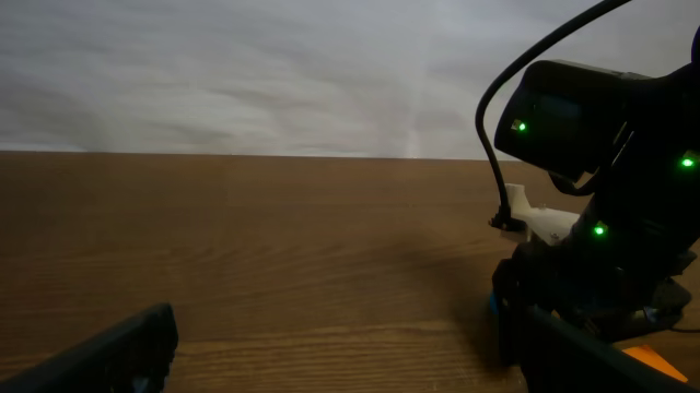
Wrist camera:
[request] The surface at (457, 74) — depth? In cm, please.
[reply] 61.6cm
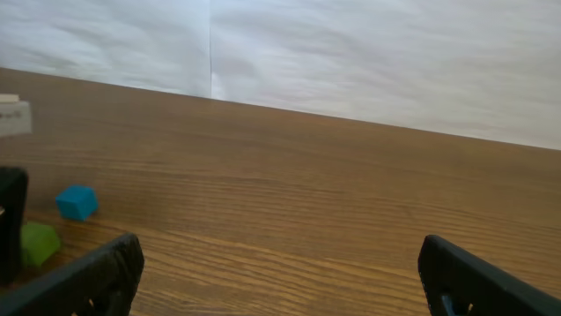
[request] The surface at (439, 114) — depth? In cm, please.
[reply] 59.5cm
